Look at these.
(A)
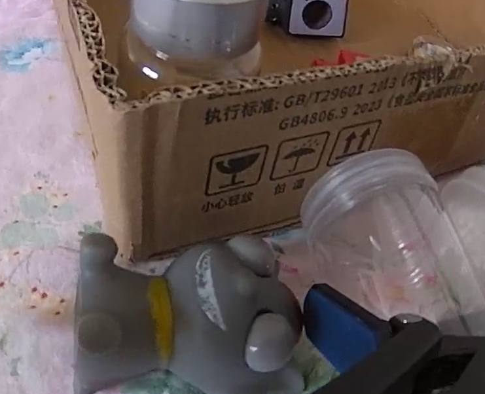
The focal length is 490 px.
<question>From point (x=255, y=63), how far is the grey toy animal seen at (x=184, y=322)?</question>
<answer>3.1 inches</answer>
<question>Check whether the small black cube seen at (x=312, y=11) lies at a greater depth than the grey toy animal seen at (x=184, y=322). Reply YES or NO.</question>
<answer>YES</answer>
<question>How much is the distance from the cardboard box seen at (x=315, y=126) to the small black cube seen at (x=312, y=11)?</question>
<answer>5.2 inches</answer>
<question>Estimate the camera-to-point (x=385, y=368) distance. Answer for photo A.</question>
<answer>3.2 inches</answer>
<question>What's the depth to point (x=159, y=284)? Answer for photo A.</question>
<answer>5.3 inches</answer>
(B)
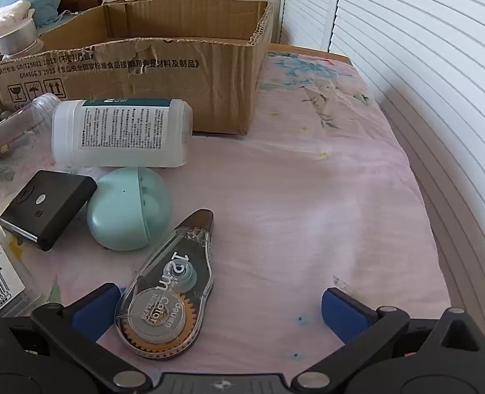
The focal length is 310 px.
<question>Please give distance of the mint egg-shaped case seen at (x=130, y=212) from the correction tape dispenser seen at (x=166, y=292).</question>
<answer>2.0 inches</answer>
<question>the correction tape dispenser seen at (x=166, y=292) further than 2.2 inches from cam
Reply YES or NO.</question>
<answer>YES</answer>
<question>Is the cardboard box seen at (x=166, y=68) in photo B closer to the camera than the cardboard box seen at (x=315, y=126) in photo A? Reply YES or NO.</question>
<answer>NO</answer>
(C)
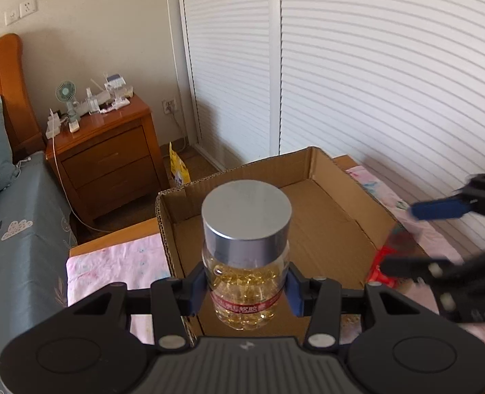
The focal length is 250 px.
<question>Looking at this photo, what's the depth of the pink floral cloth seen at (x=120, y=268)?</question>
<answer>12.8 inches</answer>
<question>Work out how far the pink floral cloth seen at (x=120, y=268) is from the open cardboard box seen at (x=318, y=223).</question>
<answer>11.4 inches</answer>
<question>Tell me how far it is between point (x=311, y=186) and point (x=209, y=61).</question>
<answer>36.3 inches</answer>
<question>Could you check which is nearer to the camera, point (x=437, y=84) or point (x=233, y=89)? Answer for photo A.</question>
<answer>Point (x=233, y=89)</answer>
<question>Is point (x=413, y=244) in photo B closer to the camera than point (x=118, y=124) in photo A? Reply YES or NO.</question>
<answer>NO</answer>
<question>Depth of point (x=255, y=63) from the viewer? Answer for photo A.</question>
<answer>5.6 inches</answer>
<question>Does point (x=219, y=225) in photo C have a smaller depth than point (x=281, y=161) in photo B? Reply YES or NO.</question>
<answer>YES</answer>
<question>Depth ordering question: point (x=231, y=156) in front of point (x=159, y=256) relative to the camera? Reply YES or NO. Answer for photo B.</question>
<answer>NO</answer>
